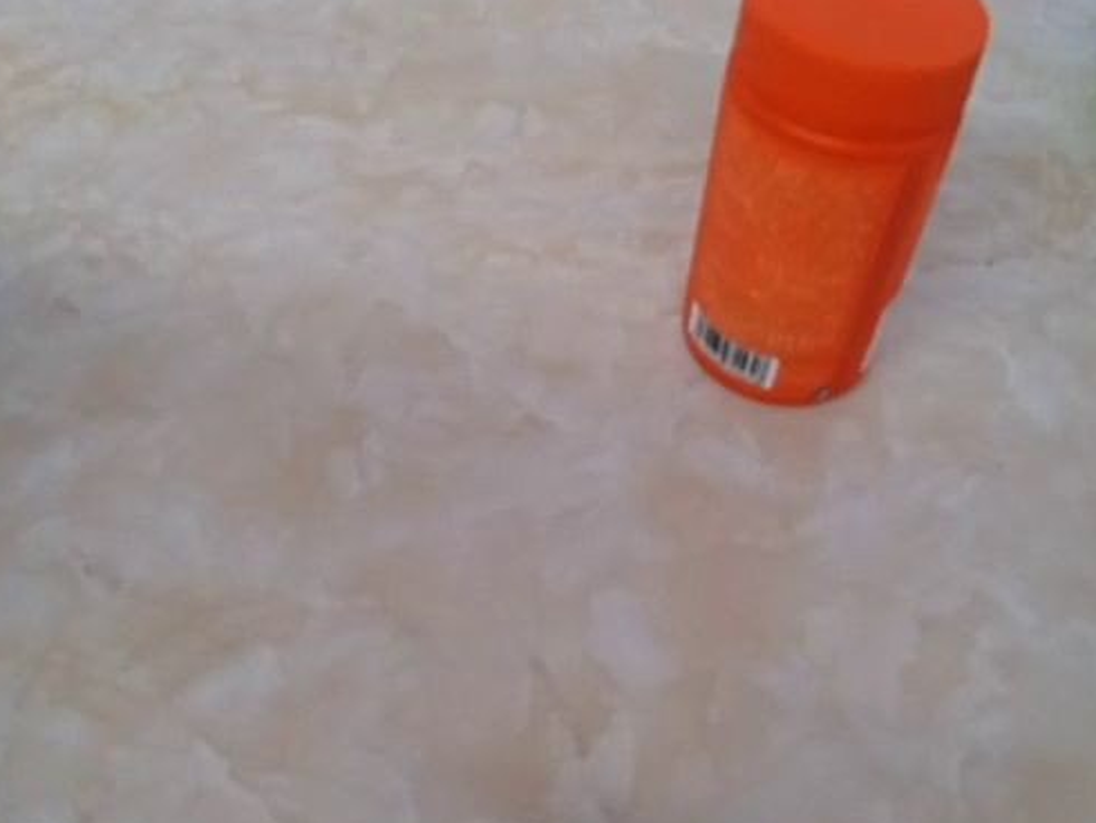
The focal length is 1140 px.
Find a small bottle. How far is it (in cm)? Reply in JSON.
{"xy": [846, 83], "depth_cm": 20.6}
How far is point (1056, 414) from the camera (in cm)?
29.3
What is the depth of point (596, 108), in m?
0.356
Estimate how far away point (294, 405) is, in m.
0.288
